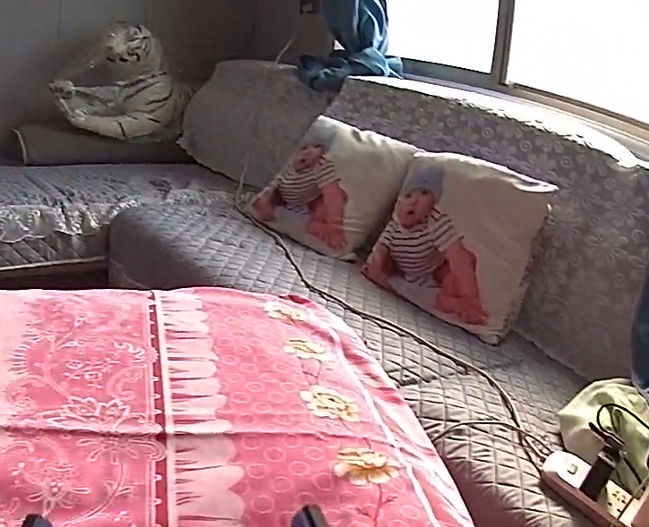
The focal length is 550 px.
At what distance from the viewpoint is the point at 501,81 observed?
182.5 centimetres

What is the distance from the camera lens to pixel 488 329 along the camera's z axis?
3.653 feet

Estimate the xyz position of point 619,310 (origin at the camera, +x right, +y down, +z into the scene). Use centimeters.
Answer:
(62.9, 5.9, 104.4)

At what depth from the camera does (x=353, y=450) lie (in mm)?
400

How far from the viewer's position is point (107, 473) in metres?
0.33

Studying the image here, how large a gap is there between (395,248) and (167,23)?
5.749ft

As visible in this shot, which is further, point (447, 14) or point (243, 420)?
point (447, 14)

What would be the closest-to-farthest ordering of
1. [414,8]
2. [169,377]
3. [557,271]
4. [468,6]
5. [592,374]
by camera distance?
[169,377]
[592,374]
[557,271]
[468,6]
[414,8]

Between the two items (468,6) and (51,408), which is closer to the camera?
(51,408)

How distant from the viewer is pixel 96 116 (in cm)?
203.9

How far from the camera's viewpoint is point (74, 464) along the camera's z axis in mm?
325

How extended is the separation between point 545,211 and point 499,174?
0.13 meters

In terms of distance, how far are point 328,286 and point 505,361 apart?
390mm

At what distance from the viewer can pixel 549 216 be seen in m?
1.14

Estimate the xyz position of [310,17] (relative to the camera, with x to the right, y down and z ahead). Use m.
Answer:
(0.001, -1.108, 2.314)

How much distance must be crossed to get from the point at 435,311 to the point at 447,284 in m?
0.06

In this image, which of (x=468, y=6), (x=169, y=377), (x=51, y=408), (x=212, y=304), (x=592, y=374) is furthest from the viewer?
(x=468, y=6)

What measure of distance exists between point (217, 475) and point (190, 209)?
48.68 inches

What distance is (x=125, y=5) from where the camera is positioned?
2.20 m

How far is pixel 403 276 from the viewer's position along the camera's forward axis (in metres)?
1.23

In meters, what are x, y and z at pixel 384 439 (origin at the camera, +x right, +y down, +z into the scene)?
(0.052, 0.140, 0.433)

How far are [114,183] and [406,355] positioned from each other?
1218 millimetres
